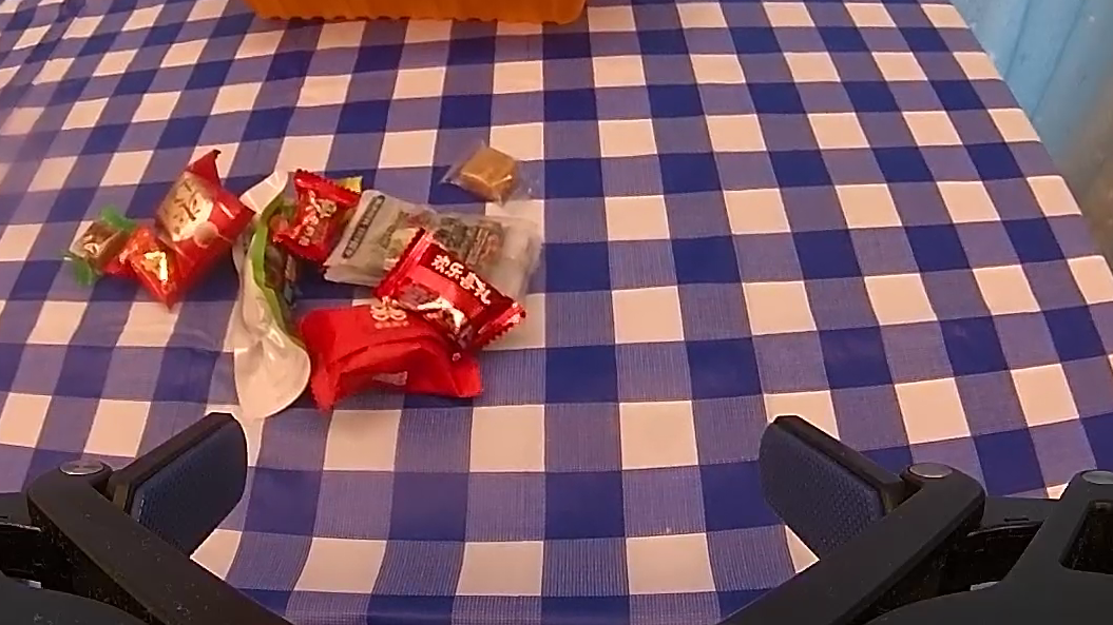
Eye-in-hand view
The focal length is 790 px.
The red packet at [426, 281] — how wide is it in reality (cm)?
Approximately 2.8 cm.
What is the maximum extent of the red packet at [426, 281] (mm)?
Approximately 50 mm.
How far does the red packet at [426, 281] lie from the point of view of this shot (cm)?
Approximately 30.9 cm.
